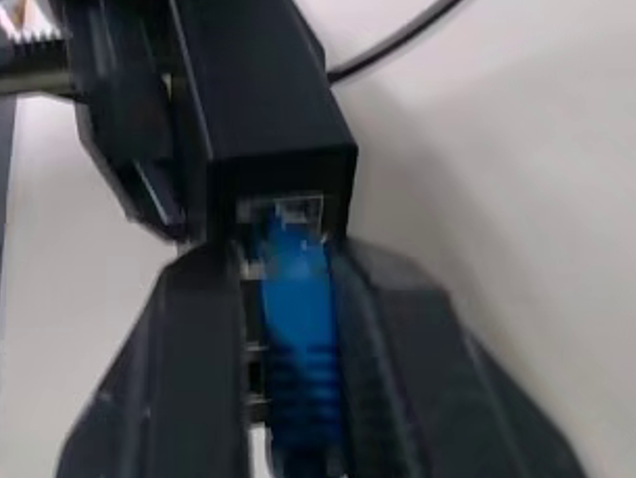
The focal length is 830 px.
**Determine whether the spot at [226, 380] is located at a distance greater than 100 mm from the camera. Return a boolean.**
false

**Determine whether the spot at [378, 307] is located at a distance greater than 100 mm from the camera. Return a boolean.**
false

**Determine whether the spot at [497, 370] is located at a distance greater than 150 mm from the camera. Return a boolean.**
false

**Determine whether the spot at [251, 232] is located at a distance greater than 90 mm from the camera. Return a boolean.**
true

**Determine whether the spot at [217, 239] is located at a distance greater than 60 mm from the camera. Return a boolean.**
true

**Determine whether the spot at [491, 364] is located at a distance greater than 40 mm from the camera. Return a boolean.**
true

